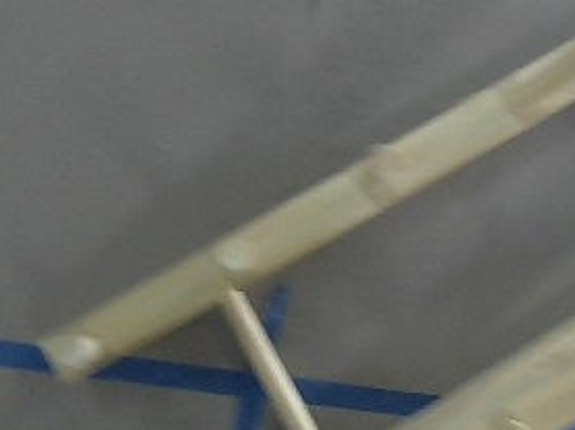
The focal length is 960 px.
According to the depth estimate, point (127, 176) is 14.8 inches from the camera.
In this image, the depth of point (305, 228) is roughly 14.1 inches.
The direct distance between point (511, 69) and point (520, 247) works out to 2.9 inches.
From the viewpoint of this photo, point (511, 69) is 15.1 inches away.
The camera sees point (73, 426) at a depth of 14.6 inches.
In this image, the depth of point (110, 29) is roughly 14.9 inches.
